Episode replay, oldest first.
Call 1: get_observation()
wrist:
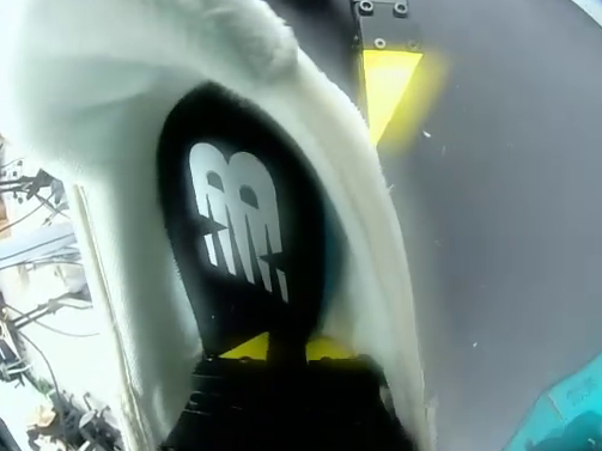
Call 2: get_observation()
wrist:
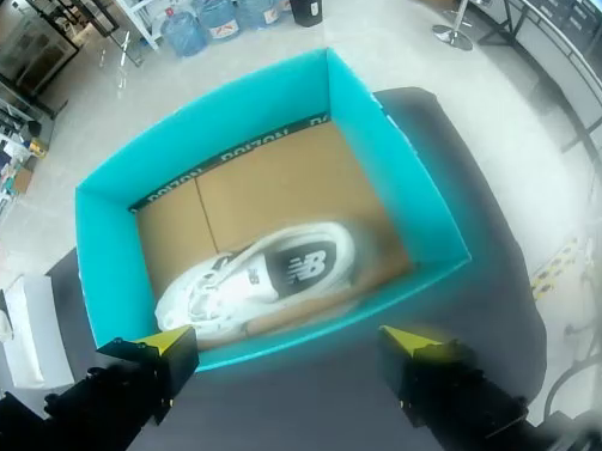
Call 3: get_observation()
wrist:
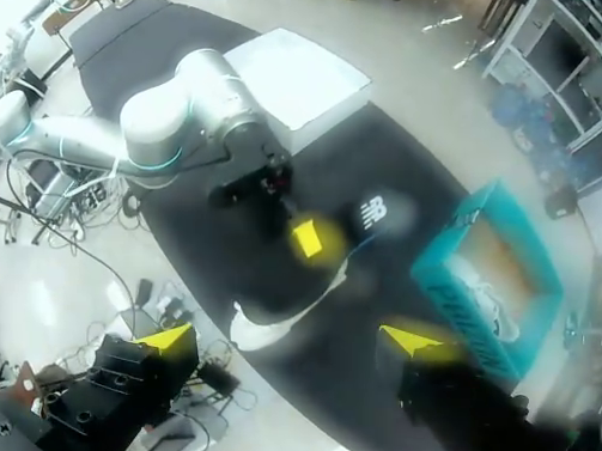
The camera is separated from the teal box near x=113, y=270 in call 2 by 29 cm.
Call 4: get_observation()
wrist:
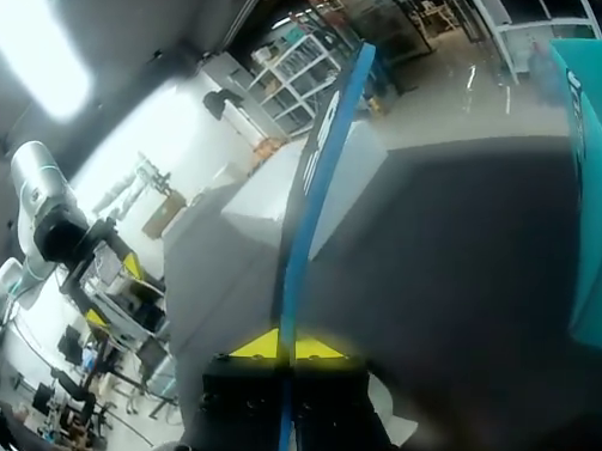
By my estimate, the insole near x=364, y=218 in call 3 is 33 cm from the camera.
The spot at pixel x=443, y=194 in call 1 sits 11 cm from the camera.
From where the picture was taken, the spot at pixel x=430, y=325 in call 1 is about 12 cm away.
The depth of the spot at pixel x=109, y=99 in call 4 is 316 cm.
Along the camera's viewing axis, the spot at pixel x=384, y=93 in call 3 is 165 cm out.
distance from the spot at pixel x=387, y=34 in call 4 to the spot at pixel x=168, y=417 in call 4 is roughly 630 cm
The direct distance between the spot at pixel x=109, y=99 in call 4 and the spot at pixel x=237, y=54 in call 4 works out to 276 cm.
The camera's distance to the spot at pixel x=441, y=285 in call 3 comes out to 45 cm.
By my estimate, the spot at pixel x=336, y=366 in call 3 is 49 cm from the camera.
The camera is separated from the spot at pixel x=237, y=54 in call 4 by 435 cm.
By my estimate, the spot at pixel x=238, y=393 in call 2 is 32 cm from the camera.
